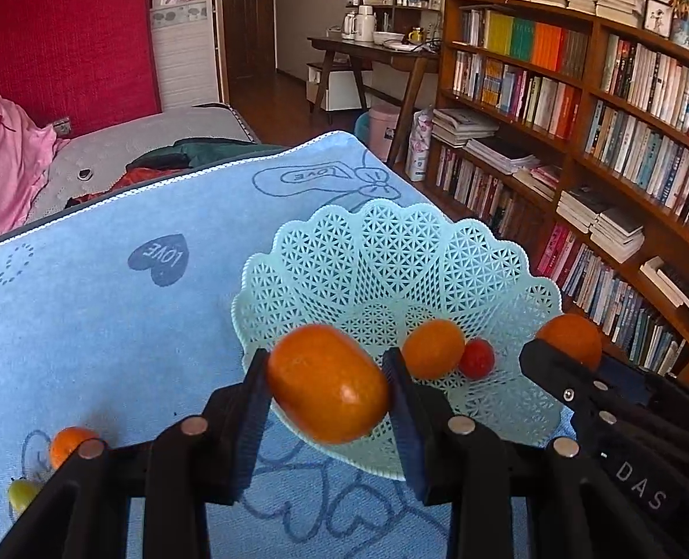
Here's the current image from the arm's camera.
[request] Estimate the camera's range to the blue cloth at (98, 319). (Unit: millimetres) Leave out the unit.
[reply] 245
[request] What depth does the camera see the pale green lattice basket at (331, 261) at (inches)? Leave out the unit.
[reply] 10.6
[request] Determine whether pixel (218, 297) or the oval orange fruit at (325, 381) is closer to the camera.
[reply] oval orange fruit at (325, 381)
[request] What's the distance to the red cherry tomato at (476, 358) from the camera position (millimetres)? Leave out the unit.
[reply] 218
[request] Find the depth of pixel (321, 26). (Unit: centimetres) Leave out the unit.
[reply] 297.4
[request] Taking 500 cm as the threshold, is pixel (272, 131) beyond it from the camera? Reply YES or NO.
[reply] NO
